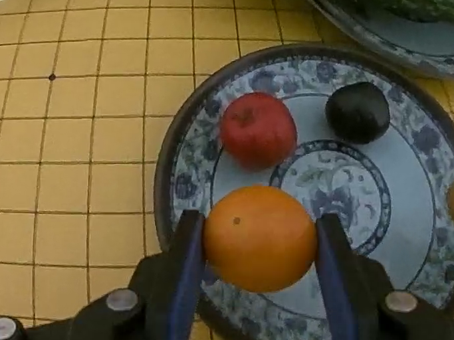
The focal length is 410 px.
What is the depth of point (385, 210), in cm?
17.3
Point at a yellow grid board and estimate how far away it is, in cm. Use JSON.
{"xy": [21, 170], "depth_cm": 15.7}
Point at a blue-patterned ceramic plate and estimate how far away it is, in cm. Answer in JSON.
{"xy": [433, 277], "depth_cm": 15.8}
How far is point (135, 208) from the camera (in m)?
0.16
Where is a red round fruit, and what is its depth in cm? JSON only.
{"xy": [258, 129], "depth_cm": 15.1}
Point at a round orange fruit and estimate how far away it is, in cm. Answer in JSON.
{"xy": [260, 238], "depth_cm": 10.5}
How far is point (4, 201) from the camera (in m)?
0.15
